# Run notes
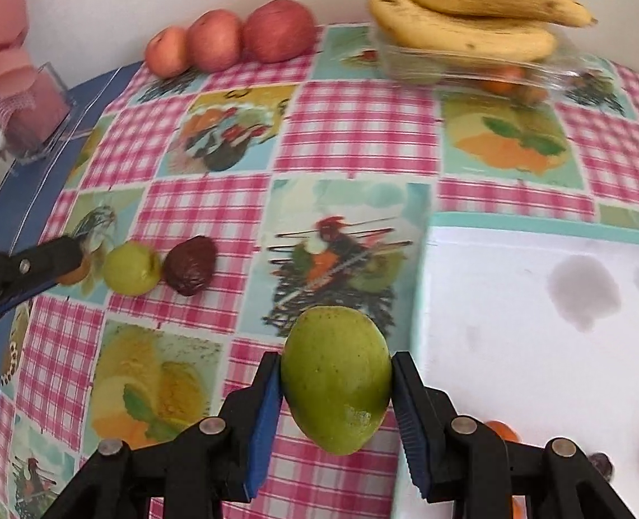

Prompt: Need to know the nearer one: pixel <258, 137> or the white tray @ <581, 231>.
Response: white tray @ <581, 231>

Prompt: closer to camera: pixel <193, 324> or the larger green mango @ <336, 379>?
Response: larger green mango @ <336, 379>

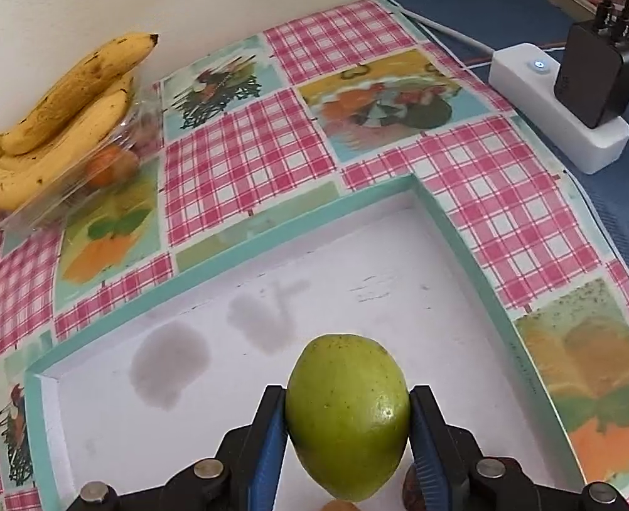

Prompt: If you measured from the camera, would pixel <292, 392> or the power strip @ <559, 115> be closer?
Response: pixel <292, 392>

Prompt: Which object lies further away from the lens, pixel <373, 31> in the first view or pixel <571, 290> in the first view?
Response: pixel <373, 31> in the first view

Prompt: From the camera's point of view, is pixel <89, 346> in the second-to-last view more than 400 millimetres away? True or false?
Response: False.

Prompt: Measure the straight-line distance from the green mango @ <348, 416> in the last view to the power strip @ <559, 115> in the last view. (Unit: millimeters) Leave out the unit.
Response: 241

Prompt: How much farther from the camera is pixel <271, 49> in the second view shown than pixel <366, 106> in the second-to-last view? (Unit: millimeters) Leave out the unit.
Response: 78

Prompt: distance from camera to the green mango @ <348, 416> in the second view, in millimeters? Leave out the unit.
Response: 100

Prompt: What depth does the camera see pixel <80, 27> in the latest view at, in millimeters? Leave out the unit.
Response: 303

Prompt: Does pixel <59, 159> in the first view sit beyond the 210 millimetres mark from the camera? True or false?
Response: True.

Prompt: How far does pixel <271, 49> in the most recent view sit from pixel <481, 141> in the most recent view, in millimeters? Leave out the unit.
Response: 237

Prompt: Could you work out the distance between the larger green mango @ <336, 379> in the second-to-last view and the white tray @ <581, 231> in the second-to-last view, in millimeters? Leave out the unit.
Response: 181

